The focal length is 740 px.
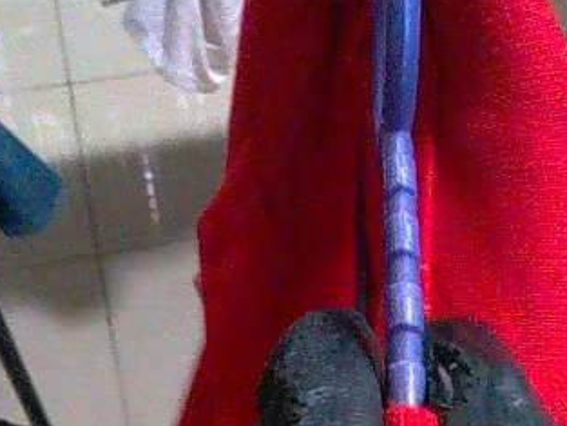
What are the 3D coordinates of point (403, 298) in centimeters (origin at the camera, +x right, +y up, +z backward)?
(1.4, -1.0, -8.4)

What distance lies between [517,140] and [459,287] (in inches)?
0.95

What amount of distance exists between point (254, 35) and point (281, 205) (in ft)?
0.113

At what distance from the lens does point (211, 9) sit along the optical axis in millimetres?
714

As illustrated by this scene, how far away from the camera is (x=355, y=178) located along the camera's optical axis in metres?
0.141

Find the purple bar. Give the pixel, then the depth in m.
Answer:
(397,158), 0.110 m

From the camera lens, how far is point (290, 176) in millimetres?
153

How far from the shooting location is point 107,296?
3.598 feet

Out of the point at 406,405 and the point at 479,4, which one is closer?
the point at 406,405

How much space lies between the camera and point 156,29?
2.363 ft

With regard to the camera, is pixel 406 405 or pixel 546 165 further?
pixel 546 165

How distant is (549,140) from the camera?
0.107 metres

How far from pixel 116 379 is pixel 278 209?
895 millimetres

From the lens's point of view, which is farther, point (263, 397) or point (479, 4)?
point (479, 4)

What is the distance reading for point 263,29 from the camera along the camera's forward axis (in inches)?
5.74

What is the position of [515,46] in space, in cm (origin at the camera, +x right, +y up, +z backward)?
(3.4, 2.4, -10.8)

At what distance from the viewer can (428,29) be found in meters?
0.117
